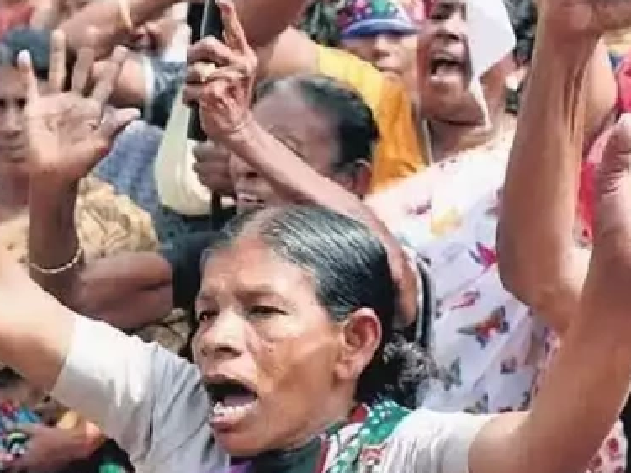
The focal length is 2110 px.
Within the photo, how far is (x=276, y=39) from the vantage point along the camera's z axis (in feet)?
13.6

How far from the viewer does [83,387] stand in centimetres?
261

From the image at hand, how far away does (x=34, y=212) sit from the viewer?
3205mm

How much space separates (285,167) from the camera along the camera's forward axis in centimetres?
339

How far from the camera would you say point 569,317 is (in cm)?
265

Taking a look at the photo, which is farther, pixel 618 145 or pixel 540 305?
pixel 540 305

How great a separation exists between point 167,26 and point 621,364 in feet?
11.2

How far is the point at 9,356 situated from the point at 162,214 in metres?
1.59

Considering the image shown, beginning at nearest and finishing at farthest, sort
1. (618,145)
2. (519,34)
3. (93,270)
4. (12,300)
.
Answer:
(618,145), (12,300), (93,270), (519,34)

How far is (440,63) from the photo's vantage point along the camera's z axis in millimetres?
4308

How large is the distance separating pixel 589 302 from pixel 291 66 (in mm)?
2185

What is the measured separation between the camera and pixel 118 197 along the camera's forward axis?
158 inches

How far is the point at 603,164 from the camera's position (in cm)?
220

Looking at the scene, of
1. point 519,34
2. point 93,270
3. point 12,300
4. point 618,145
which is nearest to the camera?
point 618,145

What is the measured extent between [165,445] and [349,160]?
1312 millimetres

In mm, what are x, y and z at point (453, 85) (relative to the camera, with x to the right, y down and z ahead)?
(279, -306, 4260)

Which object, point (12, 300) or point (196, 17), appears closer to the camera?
point (12, 300)

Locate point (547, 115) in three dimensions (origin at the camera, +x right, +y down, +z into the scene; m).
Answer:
(0.28, -0.15, 2.53)

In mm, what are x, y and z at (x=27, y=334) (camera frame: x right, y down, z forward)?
(-355, 120, 2610)

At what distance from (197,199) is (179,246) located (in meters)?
0.48

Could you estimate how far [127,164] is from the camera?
14.8 feet

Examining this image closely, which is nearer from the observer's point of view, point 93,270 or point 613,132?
point 613,132

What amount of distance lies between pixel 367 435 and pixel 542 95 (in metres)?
0.46
